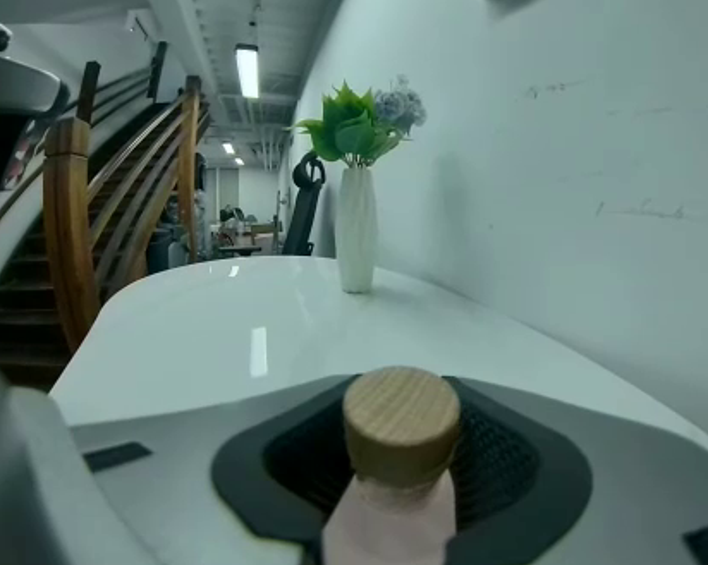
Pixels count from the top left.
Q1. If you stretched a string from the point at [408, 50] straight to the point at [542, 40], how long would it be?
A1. Roughly 41.7 cm

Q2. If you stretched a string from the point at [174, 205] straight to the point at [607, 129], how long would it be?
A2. Roughly 366.0 cm

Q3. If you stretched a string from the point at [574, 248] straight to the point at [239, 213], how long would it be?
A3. Roughly 441.8 cm

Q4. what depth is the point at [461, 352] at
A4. Roughly 25.8 cm

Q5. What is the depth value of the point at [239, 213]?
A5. Roughly 398.8 cm

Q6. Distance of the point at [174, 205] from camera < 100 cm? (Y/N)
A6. N

